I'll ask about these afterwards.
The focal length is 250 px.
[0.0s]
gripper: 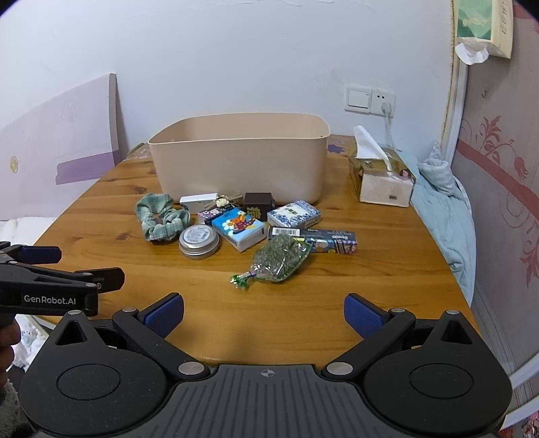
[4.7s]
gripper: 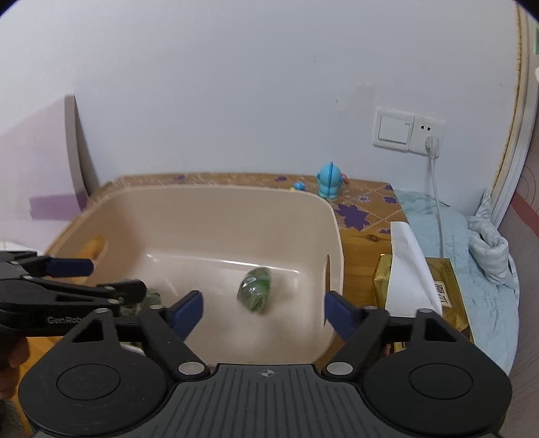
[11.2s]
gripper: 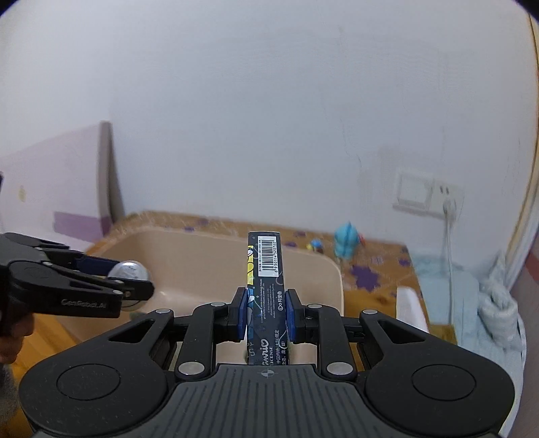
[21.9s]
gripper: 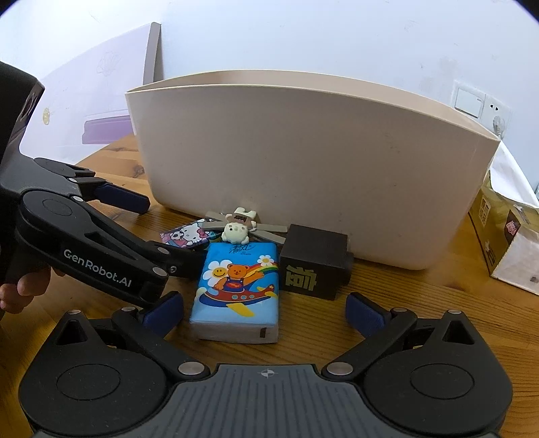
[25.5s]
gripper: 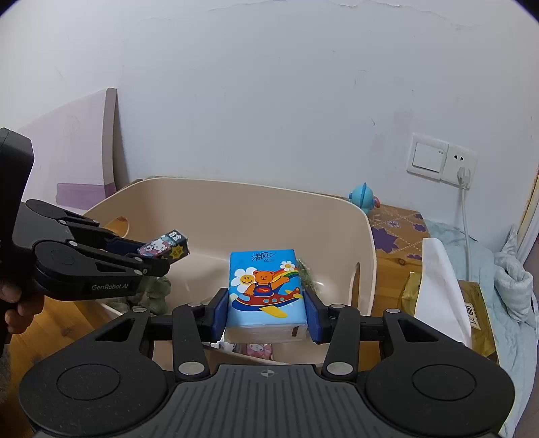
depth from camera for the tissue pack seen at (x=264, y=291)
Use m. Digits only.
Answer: 0.135
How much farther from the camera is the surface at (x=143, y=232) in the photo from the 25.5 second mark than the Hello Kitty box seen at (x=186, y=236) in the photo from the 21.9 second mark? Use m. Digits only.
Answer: 0.165
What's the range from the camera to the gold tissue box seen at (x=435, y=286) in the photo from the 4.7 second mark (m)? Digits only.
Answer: 0.209
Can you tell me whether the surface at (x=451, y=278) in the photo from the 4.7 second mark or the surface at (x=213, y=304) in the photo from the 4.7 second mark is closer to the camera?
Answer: surface at (x=451, y=278) in the photo from the 4.7 second mark
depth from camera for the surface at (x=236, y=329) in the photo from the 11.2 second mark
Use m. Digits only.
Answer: 0.096
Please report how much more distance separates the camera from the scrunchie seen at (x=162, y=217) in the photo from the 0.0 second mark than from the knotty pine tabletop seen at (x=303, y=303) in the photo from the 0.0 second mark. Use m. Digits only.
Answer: 0.104
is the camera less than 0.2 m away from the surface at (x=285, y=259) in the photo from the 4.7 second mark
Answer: no
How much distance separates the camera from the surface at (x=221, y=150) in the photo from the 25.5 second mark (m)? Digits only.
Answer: 0.586
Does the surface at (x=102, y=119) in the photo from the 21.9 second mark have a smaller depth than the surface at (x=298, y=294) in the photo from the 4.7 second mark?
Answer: no
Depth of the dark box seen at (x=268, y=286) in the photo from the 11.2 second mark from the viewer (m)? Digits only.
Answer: 0.130
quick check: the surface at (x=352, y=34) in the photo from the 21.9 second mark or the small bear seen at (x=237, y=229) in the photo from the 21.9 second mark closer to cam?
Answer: small bear seen at (x=237, y=229) in the photo from the 21.9 second mark
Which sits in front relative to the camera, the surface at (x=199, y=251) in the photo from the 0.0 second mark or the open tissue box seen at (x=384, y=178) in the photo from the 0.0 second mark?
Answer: surface at (x=199, y=251) in the photo from the 0.0 second mark
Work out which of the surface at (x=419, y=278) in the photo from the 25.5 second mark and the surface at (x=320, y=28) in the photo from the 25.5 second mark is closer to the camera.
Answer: surface at (x=419, y=278) in the photo from the 25.5 second mark
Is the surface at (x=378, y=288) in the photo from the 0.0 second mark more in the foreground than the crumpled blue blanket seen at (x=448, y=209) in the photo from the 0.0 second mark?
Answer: yes
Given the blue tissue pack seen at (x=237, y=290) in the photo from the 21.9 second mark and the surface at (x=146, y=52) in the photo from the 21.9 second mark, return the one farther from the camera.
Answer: surface at (x=146, y=52) in the photo from the 21.9 second mark
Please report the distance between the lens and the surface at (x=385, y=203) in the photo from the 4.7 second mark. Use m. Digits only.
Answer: 0.473
